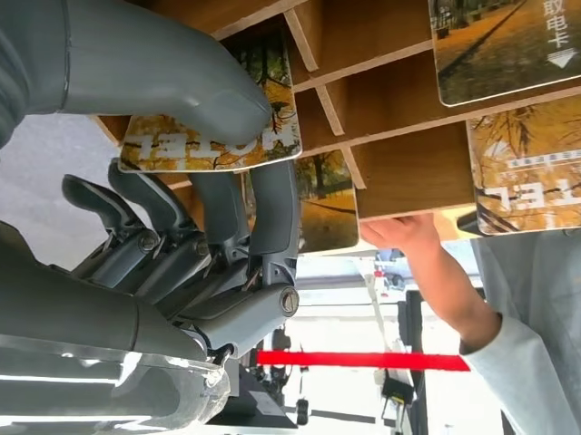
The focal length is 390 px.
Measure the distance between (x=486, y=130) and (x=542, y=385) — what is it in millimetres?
615

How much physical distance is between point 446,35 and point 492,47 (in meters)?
0.012

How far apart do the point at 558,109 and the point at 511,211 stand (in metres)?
0.036

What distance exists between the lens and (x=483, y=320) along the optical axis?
1.936 feet

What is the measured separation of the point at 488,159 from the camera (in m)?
0.144

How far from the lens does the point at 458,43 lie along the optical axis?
0.354 ft

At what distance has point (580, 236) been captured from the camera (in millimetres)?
677

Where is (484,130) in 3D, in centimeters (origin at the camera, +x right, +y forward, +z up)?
(6.9, 14.5, 3.1)

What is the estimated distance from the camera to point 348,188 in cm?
16.7

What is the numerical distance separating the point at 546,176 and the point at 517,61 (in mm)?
50

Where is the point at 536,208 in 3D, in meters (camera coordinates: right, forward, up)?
(0.081, 0.136, 0.003)

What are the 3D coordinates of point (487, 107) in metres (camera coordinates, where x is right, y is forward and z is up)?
(0.061, 0.127, 0.034)

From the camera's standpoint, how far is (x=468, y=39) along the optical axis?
107 mm

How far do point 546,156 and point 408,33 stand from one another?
0.208 feet

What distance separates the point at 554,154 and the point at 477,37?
5.5 cm

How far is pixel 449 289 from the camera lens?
1.830 ft

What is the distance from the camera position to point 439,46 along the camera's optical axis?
109 millimetres

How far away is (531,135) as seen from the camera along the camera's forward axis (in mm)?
139
